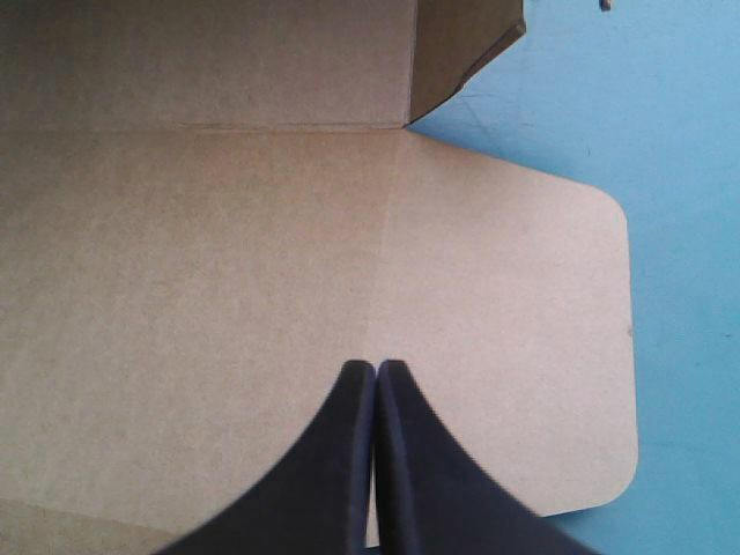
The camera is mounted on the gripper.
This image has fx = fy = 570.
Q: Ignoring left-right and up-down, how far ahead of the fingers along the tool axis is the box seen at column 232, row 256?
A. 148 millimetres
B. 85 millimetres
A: A
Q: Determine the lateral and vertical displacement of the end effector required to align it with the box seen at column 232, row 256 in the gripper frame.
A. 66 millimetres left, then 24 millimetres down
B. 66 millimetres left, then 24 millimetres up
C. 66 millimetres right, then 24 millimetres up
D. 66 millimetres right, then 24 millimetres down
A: A
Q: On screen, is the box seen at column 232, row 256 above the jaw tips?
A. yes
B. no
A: A
